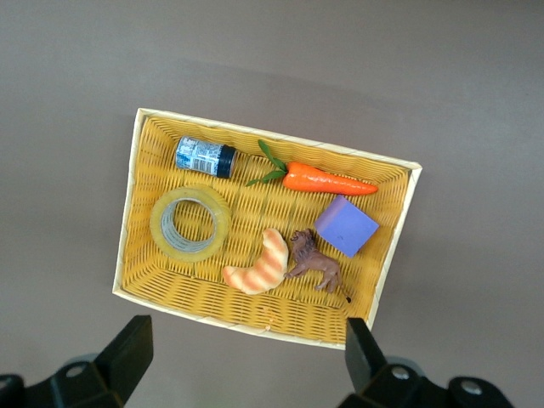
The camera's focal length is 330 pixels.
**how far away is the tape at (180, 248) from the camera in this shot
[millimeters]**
490mm.

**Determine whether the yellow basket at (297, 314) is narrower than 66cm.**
Yes.

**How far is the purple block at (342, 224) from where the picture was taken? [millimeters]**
455mm.

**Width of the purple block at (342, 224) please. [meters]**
0.075m.

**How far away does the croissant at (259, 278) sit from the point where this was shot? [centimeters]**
50.3cm.

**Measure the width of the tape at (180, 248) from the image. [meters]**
0.115m.

